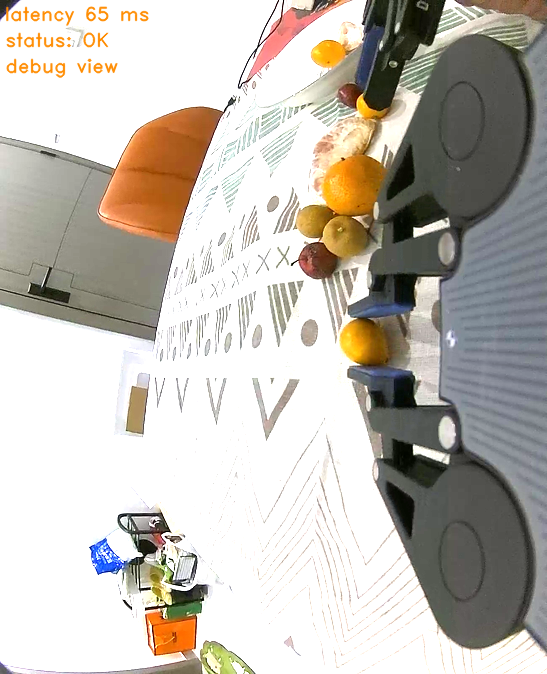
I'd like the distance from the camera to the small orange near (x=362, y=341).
0.138 metres
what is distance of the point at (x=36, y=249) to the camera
1.188 metres
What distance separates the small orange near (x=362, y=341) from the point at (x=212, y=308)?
0.221 metres
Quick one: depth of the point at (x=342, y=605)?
0.136 metres
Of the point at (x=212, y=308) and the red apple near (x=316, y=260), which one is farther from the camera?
the point at (x=212, y=308)
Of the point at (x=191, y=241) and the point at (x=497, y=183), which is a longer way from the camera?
the point at (x=191, y=241)
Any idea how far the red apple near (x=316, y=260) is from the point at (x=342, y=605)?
0.222 metres
